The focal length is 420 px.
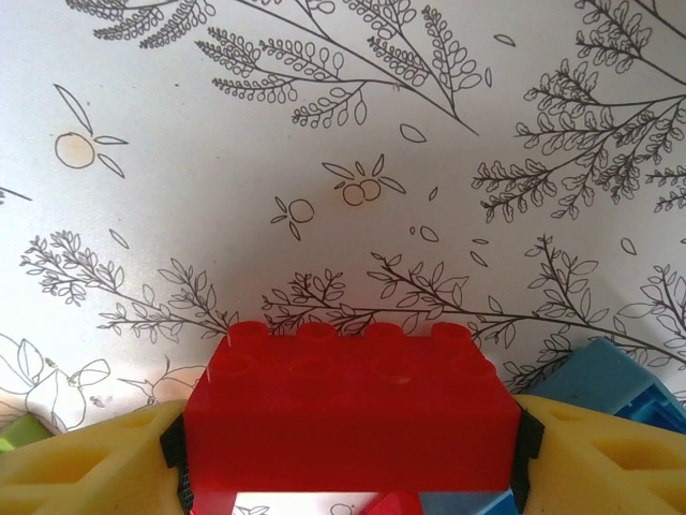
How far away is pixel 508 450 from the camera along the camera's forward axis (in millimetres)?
79

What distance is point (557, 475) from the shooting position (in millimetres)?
69

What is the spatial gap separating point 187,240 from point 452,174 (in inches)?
2.53

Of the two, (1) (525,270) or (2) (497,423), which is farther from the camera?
(1) (525,270)

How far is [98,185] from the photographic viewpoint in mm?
95

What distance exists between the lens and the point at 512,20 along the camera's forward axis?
0.289ft

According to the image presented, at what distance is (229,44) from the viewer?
8.8 cm

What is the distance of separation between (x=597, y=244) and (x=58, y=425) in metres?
0.149

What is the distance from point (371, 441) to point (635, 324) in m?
0.080

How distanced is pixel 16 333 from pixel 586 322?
14.6 cm

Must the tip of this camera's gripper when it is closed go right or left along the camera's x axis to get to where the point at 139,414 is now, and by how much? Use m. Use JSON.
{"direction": "left", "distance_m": 0.042}

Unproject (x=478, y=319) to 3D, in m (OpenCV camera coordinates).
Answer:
(0.034, 0.016, 0.107)

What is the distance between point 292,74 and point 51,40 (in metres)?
0.050

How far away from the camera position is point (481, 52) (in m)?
0.089

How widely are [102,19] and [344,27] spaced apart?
50 millimetres

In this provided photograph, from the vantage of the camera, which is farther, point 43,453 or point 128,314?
point 128,314

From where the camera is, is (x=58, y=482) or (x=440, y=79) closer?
(x=58, y=482)

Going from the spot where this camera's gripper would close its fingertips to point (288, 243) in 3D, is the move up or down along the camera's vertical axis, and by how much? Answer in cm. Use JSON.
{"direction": "up", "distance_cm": 3.9}

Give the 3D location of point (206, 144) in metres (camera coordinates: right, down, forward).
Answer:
(-0.031, -0.025, 0.093)

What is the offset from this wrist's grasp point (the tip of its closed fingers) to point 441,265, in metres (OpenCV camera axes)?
(0.022, -0.034, 0.009)

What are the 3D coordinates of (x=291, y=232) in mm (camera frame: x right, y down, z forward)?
(-13, -6, 99)

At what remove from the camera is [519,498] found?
0.277ft

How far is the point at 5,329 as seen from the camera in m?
0.104

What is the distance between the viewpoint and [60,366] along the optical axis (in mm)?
108

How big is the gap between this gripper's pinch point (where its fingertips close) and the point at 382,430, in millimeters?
19
